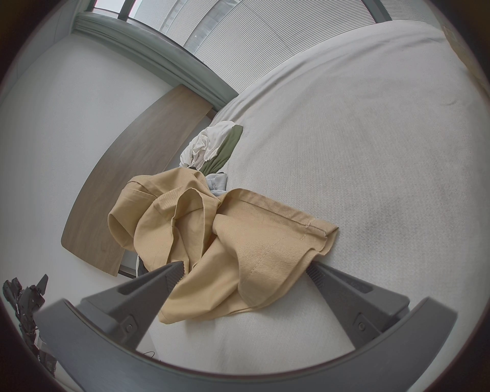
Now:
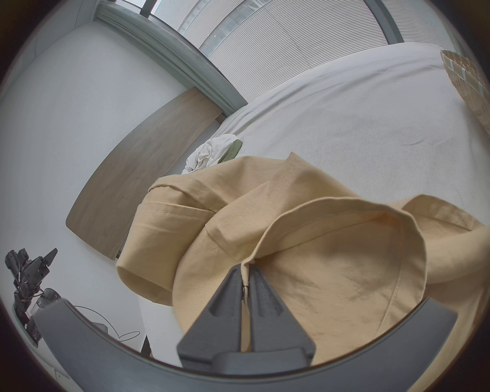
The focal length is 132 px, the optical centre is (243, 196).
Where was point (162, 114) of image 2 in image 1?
[150, 115]
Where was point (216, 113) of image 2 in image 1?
[206, 109]
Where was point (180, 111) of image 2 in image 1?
[168, 109]
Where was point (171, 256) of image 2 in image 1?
moved
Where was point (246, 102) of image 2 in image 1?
[236, 94]
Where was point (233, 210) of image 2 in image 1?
moved
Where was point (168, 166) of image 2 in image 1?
[161, 168]
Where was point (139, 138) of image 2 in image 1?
[127, 143]
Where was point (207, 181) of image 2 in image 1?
moved
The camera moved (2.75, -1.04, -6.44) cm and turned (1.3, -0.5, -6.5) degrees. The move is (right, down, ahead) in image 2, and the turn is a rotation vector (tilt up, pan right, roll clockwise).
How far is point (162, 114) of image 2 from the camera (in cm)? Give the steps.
Same point in image 1: (150, 115)
Lens distortion: too large to triangulate
Depth ~ 81.2 cm
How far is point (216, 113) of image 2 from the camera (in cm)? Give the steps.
Same point in image 1: (206, 109)
Lens distortion: too large to triangulate
Depth ~ 113.6 cm
